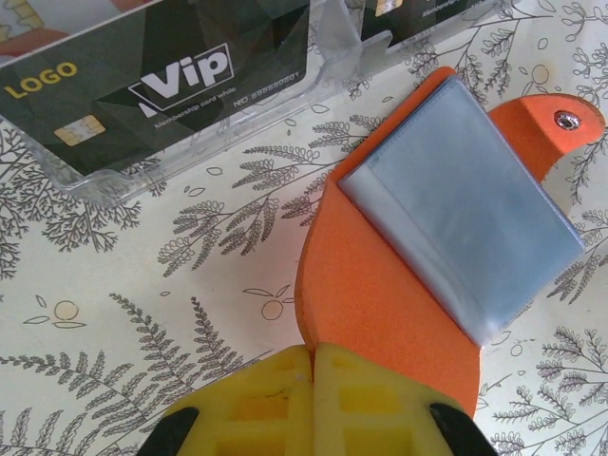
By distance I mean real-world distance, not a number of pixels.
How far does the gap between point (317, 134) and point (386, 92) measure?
34 millimetres

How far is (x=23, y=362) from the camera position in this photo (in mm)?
128

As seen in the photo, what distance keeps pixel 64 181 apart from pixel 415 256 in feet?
0.429

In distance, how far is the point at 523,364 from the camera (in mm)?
176

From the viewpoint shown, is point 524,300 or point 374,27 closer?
point 374,27

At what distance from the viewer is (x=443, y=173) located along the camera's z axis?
0.145 metres

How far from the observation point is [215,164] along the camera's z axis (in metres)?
0.139

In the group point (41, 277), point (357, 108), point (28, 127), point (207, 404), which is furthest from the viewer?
point (357, 108)

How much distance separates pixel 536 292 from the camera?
15.7 cm

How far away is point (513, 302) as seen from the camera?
156mm

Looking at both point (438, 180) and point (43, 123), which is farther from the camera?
point (438, 180)

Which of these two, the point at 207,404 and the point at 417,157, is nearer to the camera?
the point at 207,404

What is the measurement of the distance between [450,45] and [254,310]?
13.9cm

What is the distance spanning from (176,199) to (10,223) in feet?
0.179

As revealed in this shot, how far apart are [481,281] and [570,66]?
11.3 cm

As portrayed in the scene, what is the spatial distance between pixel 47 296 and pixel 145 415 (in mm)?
56

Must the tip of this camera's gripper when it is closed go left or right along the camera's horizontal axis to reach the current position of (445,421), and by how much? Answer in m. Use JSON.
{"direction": "right", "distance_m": 0.020}

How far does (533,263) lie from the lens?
0.155 metres

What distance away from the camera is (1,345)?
0.126m

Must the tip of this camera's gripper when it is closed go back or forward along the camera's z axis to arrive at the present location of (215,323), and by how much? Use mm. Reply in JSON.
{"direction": "forward", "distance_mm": 48}

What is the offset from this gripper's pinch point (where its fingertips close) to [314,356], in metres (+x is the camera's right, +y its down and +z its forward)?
(0.000, -0.006, -0.011)

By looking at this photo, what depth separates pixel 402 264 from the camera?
0.495 feet

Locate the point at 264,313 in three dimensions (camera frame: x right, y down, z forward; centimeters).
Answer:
(-1.7, 3.4, 14.6)

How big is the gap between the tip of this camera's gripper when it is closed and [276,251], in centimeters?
6.0

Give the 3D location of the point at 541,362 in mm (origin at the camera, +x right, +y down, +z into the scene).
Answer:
(115, 65, 179)

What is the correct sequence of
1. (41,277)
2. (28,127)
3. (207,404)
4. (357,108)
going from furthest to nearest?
(357,108) > (41,277) > (28,127) > (207,404)

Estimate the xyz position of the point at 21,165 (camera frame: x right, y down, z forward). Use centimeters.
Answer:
(-9.7, -2.1, 12.4)
